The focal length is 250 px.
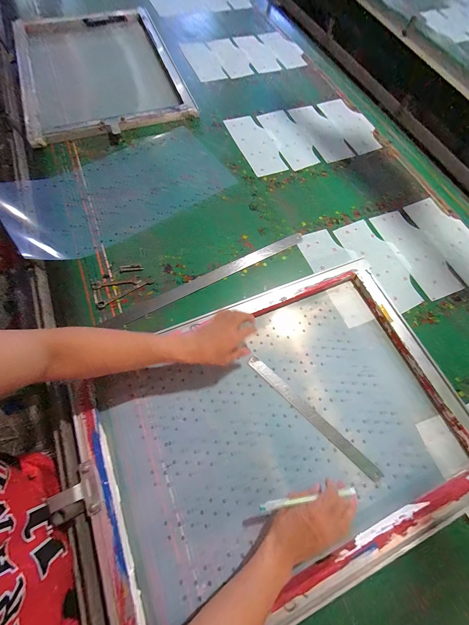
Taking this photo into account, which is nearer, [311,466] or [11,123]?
[311,466]

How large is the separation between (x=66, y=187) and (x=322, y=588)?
1.059 m

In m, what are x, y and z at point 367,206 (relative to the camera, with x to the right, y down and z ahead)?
(0.402, -0.322, 0.766)

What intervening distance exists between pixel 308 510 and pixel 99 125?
43.41 inches

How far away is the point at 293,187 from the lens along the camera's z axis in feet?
2.543

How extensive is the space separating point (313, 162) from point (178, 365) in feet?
2.486

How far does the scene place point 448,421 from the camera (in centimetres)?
52.7

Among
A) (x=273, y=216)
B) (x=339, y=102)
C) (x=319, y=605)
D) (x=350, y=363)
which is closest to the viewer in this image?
(x=319, y=605)

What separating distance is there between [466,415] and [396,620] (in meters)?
0.385

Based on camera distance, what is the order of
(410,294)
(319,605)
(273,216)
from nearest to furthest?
1. (319,605)
2. (410,294)
3. (273,216)

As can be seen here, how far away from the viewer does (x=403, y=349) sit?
583mm

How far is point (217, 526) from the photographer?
451 millimetres

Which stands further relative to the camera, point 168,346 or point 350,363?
point 350,363

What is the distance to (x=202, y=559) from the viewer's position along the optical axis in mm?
435

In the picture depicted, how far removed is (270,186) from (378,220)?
0.336 meters

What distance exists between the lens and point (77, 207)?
2.346ft

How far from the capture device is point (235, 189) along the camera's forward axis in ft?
2.504

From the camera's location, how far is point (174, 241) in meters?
0.689

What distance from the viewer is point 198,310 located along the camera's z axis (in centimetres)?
61.5

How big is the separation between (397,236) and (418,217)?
9.3cm

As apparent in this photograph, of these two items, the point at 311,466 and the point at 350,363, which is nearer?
the point at 311,466

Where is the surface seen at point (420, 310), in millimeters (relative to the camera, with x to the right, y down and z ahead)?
(464, -6, 633)

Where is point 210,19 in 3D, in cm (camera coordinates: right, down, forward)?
(-11.4, -139.2, 120.4)
